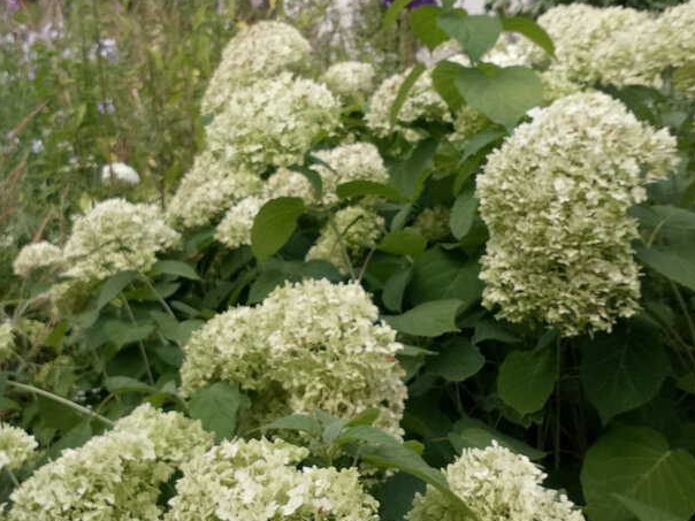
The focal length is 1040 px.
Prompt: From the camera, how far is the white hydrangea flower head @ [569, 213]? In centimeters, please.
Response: 82.1

